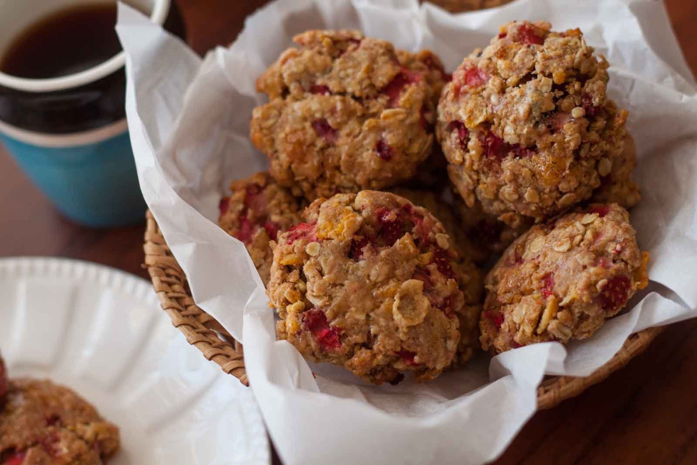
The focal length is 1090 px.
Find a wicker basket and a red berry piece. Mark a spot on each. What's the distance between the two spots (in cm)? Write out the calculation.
Wicker basket: at (234, 358), depth ≈ 36.1 cm
Red berry piece: at (503, 147), depth ≈ 36.8 cm
Offset across the image ≈ 11.4 cm
Depth offset = 36.8 − 36.1 = 0.7 cm
Straight-line distance = √(offset across the image² + depth offset²) = √(11.4² + 0.7²) = 11.4 cm
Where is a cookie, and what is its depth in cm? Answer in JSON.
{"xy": [373, 289], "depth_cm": 35.1}
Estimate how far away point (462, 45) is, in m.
0.452
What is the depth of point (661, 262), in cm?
36.5
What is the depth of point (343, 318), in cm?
34.7
